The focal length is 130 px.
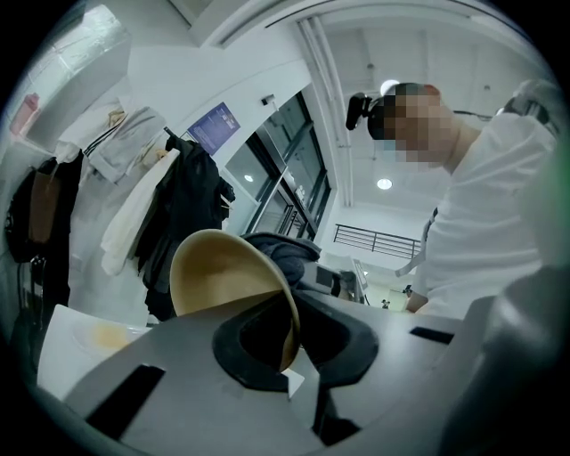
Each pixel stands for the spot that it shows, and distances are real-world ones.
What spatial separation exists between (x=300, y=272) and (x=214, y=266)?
0.278 feet

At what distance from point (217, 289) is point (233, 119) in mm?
1449

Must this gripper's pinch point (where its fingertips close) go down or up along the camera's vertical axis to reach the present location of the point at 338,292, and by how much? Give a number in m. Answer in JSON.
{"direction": "down", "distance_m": 0.035}

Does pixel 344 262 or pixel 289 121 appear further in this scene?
pixel 289 121

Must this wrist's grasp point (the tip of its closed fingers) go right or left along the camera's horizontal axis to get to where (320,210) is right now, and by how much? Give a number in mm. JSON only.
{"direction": "right", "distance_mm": 1090}

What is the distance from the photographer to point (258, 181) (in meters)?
2.047

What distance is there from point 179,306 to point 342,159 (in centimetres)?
458.4

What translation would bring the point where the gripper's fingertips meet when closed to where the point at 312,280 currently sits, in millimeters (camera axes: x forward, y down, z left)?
(17, 1, -17)

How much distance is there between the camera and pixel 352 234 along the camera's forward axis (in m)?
4.684

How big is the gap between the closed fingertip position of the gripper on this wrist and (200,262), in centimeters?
9.4

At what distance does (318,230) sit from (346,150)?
2.575m

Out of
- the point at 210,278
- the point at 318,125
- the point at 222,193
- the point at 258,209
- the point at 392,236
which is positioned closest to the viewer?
the point at 210,278

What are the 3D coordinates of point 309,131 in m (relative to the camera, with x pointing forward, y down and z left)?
(2.996, -2.420, -0.559)

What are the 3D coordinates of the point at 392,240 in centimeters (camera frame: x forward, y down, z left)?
(395.5, 51.6, -361.9)

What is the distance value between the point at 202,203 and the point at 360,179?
506.7 cm

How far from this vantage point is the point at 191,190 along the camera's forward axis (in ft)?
1.954

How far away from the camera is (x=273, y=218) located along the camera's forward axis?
2.435 metres

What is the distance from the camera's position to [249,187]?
1.918m

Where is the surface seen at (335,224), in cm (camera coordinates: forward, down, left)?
(501.9, -4.5, -184.1)

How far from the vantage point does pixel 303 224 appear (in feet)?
11.319

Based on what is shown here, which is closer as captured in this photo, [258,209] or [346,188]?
[258,209]

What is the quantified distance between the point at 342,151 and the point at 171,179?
13.686 ft

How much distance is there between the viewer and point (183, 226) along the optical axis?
0.572m

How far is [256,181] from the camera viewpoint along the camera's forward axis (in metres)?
1.999

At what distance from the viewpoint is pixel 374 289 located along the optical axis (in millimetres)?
4530

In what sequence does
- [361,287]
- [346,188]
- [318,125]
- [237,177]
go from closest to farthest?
1. [361,287]
2. [237,177]
3. [318,125]
4. [346,188]

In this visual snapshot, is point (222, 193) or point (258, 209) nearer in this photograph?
point (222, 193)
